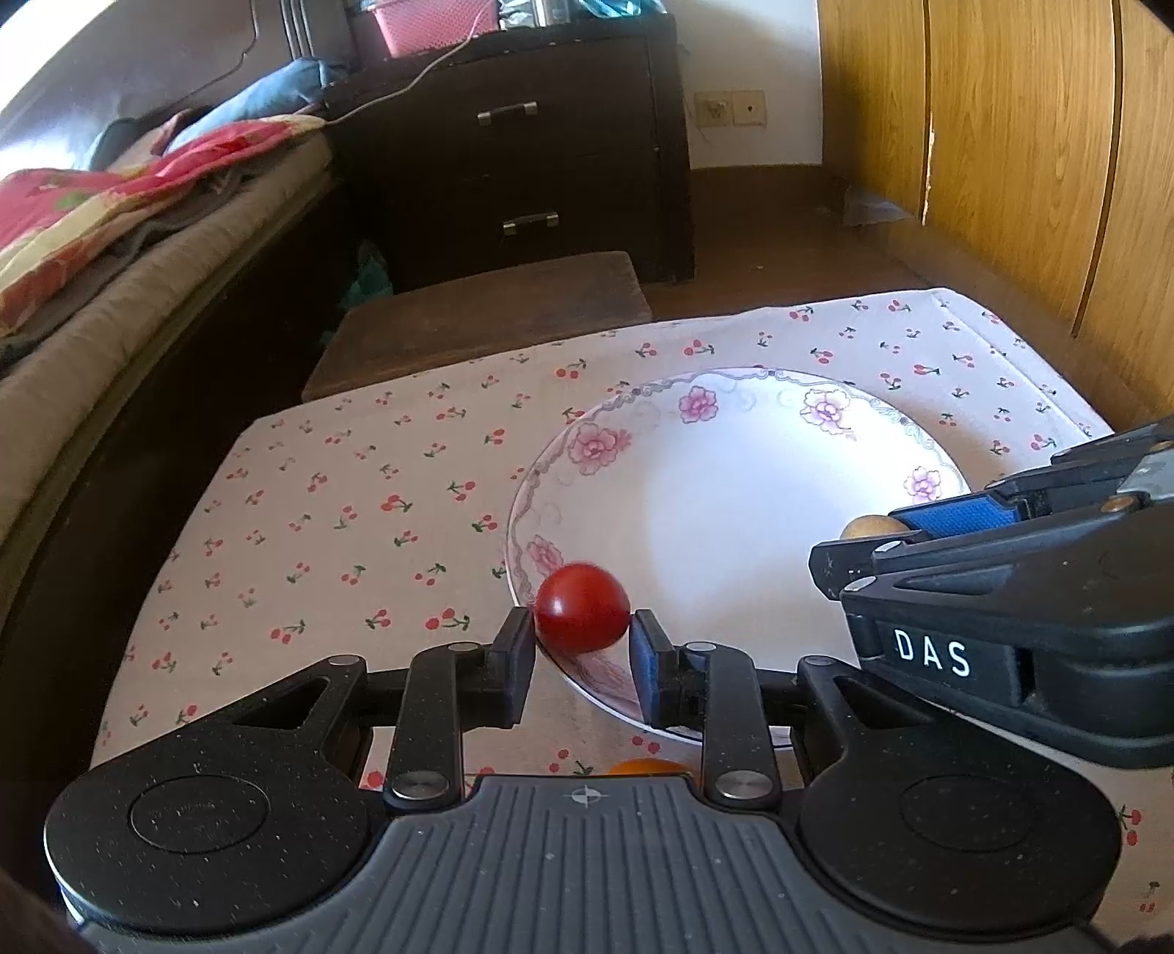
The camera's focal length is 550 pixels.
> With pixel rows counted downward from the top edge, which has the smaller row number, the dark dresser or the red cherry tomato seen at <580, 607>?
the dark dresser
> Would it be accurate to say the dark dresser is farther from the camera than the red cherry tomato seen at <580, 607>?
yes
